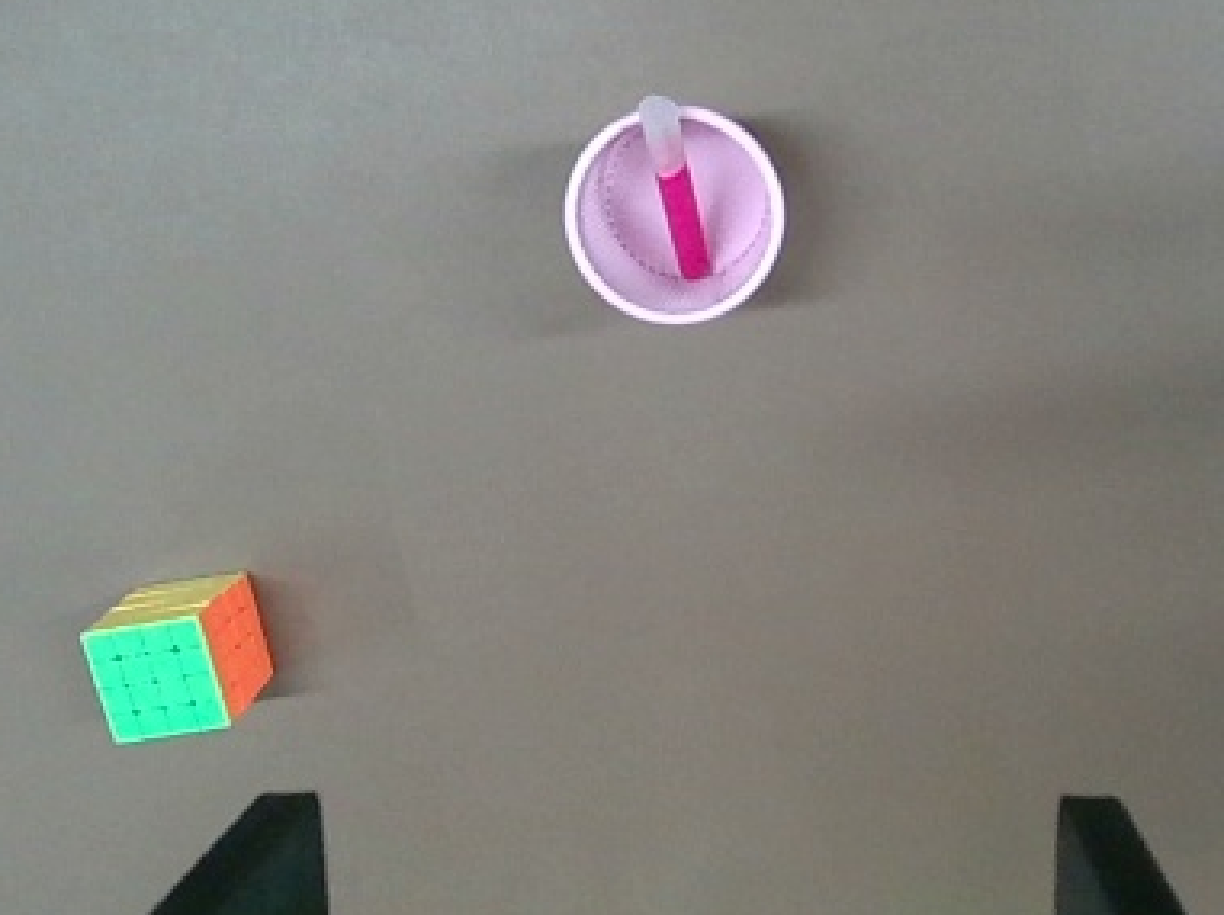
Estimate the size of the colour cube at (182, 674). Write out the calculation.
Real size ≈ 7.5 cm
Endpoints: (160, 587), (196, 730)
Size in pixels = √((196 - 160)² + (730 - 587)²) = 147 px
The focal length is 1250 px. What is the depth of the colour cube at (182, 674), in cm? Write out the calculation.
Depth = focal length · real size / size in pixels = 1250 · 7.5 / 147 = 63.8 cm
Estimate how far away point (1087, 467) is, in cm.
63.9
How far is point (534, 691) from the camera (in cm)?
66.5
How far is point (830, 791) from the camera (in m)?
0.68
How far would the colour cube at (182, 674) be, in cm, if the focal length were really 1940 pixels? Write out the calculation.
Depth = focal length · real size / size in pixels = 1940 · 7.5 / 147 = 99.0 cm
